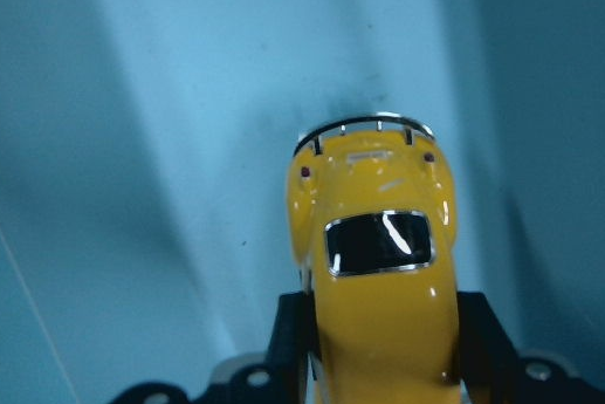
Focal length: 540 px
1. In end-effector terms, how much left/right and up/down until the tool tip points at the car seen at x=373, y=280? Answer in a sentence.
Move 0.003 metres to the left and 0.023 metres up.
